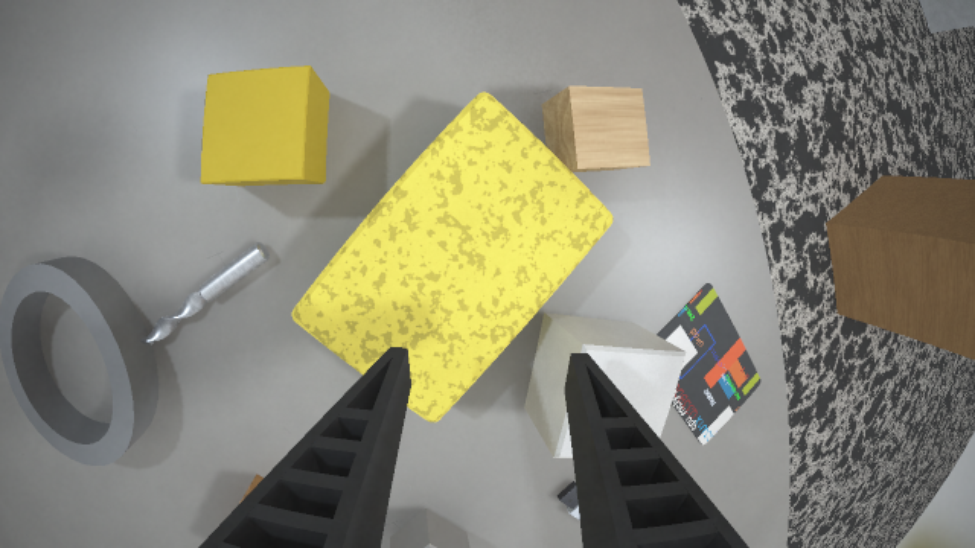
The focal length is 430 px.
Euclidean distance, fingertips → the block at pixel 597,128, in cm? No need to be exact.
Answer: 9
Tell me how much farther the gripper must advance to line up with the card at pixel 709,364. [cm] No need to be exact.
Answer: 8
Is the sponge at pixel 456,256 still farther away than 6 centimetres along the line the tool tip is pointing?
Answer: no
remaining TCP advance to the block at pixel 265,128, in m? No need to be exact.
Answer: 0.04
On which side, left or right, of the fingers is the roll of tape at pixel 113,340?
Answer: left
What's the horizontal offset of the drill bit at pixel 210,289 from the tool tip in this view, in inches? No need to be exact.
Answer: 4 left
